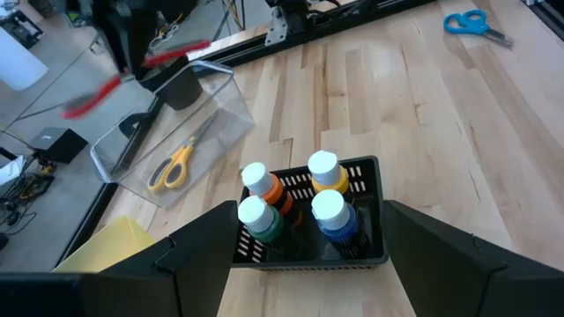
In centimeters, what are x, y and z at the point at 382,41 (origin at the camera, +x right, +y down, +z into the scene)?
(17.3, -21.3, 50.7)

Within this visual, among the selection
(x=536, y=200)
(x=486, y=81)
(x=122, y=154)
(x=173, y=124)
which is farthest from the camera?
(x=173, y=124)

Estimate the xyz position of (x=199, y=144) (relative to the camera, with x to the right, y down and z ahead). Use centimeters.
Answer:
(-13.1, -2.5, 43.8)

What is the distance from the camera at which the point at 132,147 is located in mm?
575

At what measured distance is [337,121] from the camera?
1.399ft

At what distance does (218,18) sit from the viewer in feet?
12.408

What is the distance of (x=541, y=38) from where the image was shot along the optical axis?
1.223ft

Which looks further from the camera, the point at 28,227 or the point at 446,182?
the point at 28,227

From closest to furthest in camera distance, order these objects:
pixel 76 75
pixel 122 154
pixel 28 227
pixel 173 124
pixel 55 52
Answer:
pixel 122 154 < pixel 173 124 < pixel 28 227 < pixel 76 75 < pixel 55 52

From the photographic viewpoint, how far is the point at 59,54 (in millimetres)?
5285

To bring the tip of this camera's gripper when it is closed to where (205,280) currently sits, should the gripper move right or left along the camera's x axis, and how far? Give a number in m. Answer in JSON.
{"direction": "left", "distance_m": 0.031}

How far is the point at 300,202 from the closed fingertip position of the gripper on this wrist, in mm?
246

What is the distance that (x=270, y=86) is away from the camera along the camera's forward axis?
558mm

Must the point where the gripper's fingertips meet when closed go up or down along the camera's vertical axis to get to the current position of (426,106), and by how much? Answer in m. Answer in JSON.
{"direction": "up", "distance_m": 0.092}

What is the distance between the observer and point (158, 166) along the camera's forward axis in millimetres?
405

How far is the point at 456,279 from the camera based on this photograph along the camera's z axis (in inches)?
2.64

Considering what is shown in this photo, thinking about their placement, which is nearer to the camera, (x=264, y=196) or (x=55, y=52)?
(x=264, y=196)

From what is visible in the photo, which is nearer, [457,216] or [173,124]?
[457,216]

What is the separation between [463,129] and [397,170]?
91 millimetres

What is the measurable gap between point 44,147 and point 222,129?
325.0 centimetres

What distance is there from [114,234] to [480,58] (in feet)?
1.816

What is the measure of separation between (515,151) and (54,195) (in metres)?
3.269

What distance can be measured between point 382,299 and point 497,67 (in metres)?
0.333

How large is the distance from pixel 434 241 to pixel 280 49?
24.37 inches

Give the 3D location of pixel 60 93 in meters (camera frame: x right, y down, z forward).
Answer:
(-3.320, -1.000, 4.176)

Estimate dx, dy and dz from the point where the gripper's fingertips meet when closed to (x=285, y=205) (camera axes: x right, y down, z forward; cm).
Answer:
(-0.9, 2.8, 19.5)

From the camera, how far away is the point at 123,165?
541 millimetres
